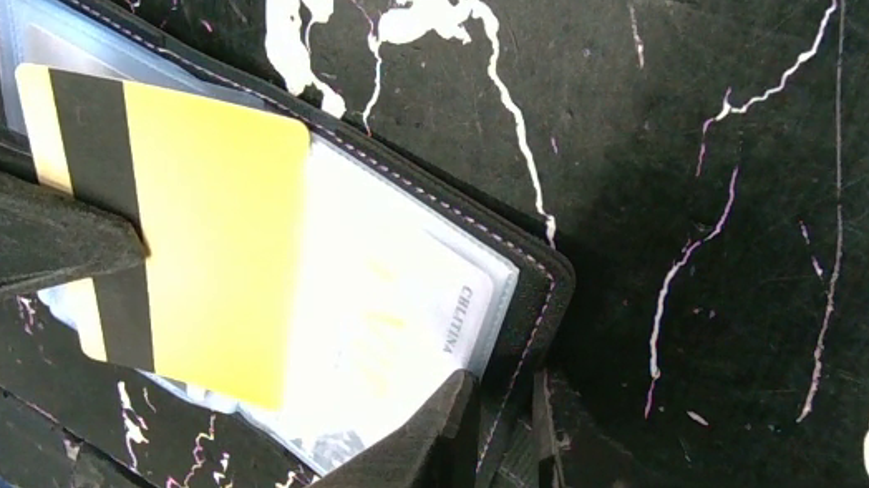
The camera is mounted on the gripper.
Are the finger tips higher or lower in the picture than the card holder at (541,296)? lower
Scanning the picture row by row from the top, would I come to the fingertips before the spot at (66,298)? no
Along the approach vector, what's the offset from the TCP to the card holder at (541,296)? 0.6 centimetres
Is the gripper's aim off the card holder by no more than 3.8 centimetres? yes
